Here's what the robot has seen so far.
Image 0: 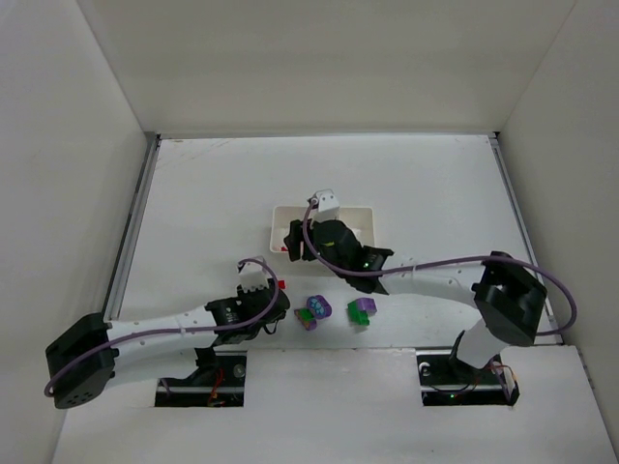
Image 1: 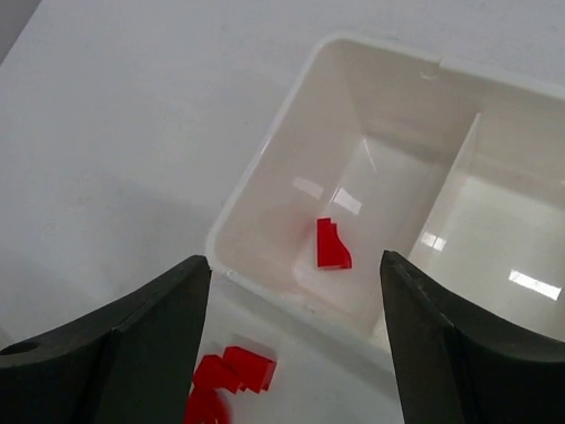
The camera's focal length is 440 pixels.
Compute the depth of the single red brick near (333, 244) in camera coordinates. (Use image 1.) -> 27.7 cm
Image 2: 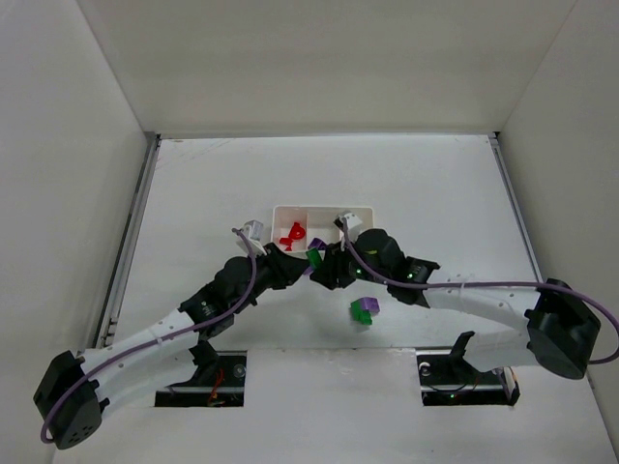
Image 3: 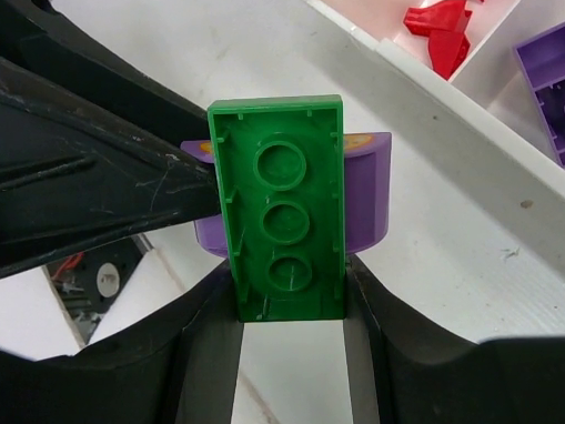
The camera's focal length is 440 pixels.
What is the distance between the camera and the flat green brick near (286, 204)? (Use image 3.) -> 11.5 cm
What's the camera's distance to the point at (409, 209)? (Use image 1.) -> 28.0 cm
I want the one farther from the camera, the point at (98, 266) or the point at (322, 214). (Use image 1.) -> the point at (98, 266)
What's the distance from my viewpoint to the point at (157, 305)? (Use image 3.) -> 36.5 cm
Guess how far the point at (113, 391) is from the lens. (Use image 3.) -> 5.0 cm
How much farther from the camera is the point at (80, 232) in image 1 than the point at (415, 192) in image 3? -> 12.1 cm
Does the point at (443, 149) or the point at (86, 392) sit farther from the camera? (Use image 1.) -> the point at (443, 149)
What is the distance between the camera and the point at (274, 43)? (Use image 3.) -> 32.3 cm
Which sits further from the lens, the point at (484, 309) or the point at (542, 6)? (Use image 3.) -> the point at (484, 309)
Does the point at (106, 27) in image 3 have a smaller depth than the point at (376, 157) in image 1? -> no
